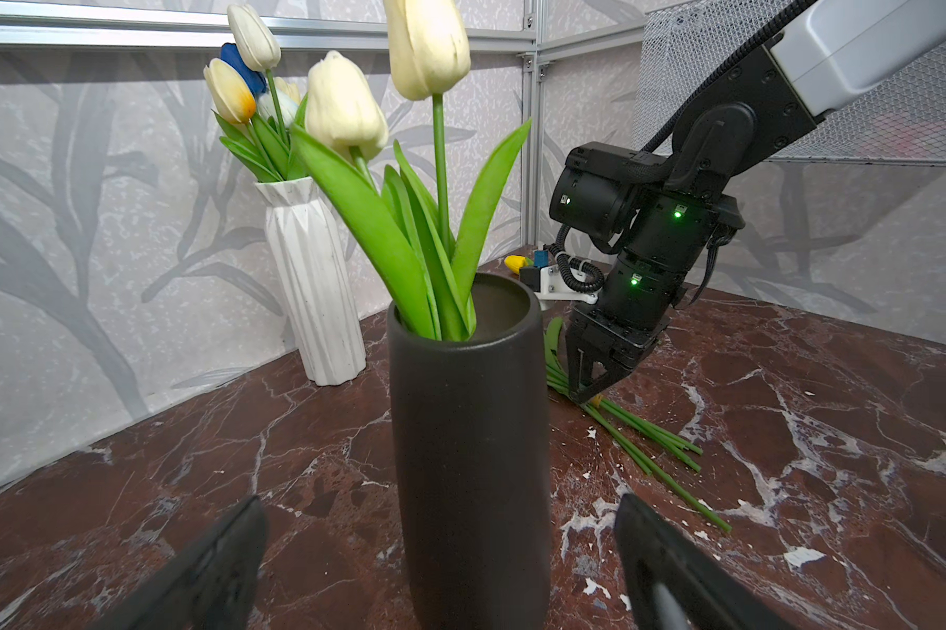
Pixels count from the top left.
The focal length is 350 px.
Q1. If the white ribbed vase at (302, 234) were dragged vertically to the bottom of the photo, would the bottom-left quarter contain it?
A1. Yes

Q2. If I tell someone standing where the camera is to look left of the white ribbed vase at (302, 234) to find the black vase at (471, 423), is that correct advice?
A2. No

